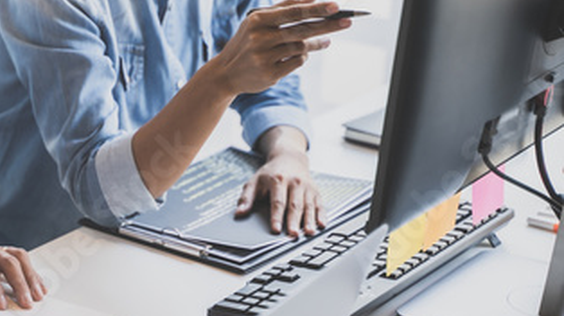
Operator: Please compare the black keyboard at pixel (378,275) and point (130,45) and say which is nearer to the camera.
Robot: The closer one is the black keyboard at pixel (378,275).
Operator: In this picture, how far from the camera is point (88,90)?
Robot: Depth: 177 cm.
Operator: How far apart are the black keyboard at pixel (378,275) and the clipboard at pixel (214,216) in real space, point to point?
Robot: Close to 23 cm.
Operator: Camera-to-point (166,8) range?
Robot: 192 cm, roughly.
